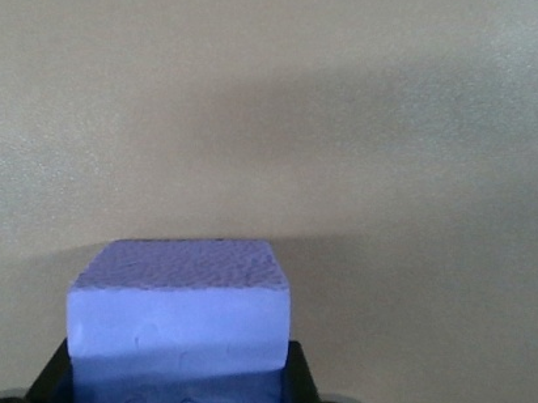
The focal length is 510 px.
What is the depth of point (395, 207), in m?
0.186
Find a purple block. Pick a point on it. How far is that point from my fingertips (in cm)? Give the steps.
Where the fingertips would meet: pixel (181, 379), depth ~ 16.4 cm
Purple block: pixel (178, 325), depth ~ 13.5 cm
Forward = object depth - fingertip depth = 13.5 - 16.4 = -2.9 cm
Right of the fingertips ~ 0.1 cm
Down from the fingertips ~ -2.6 cm
Straight-line distance = sqrt(forward**2 + right**2 + down**2) = sqrt((-2.9)**2 + 0.1**2 + (-2.6)**2) = 3.9 cm
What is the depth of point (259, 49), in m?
0.181
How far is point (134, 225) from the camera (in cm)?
18.7
